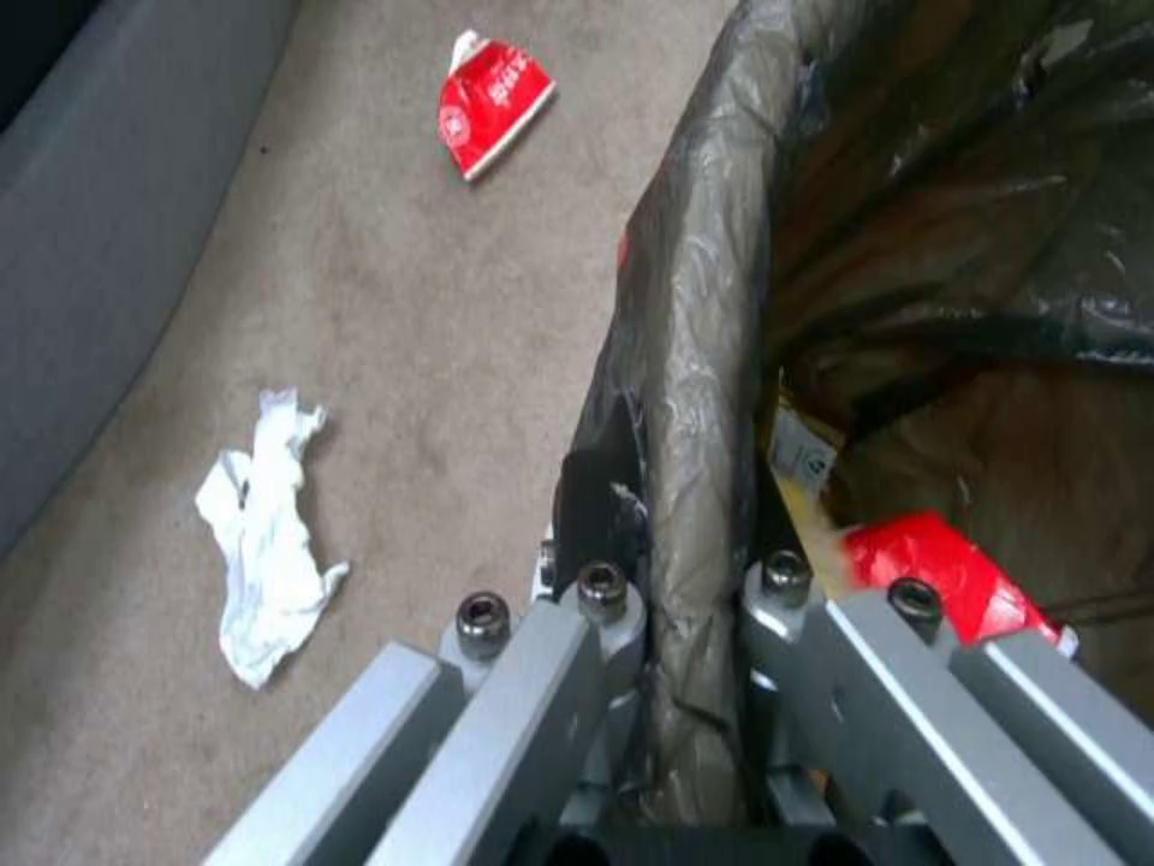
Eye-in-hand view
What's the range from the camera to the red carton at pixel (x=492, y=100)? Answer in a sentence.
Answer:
Looking through the camera, the red carton at pixel (x=492, y=100) is about 723 mm away.
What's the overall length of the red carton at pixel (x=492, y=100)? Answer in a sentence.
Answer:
Based on the photo, the length of the red carton at pixel (x=492, y=100) is estimated at 154 mm.
